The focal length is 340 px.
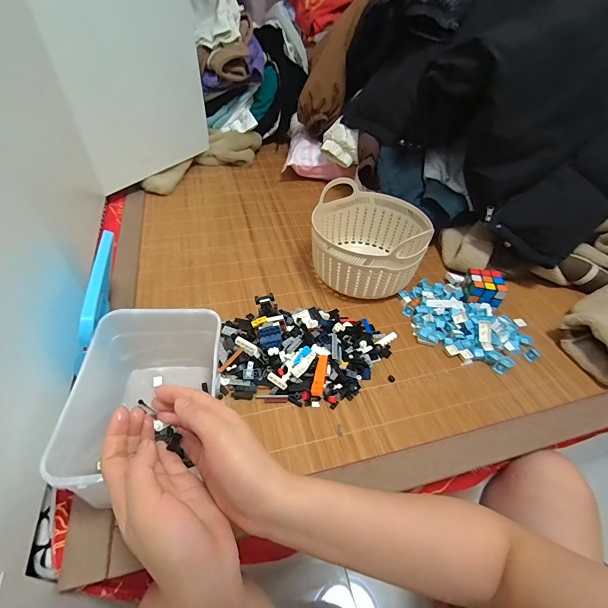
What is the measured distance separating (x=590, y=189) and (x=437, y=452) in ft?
1.968

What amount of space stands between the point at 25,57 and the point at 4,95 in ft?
0.260

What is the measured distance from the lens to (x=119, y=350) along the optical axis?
1.580 feet

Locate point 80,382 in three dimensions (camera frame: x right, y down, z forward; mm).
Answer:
(-254, 89, 386)

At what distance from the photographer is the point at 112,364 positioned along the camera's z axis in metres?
0.472

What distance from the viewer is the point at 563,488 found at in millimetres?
452

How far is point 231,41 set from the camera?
3.001ft

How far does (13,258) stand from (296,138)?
2.587 ft

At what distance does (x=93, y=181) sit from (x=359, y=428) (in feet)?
2.568

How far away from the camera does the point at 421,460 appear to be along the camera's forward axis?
1.492ft

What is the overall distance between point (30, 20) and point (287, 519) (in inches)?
34.53

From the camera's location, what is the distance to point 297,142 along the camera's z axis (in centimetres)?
101.0

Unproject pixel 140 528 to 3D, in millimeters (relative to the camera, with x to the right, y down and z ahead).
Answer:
(-107, 147, 223)

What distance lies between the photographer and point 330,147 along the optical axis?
3.050 ft

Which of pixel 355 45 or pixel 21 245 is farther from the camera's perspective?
pixel 355 45

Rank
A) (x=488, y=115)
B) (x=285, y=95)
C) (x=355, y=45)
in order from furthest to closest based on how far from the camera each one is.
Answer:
(x=285, y=95), (x=355, y=45), (x=488, y=115)

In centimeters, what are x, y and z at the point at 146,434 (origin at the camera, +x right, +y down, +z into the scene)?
(-14.7, 12.1, 31.5)

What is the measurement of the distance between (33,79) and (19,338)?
482 millimetres

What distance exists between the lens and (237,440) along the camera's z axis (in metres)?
0.259

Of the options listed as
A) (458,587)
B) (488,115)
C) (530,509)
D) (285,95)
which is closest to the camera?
(458,587)

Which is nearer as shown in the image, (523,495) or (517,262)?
(523,495)

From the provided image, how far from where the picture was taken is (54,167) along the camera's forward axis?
2.308 feet

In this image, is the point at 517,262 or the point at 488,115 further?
the point at 517,262
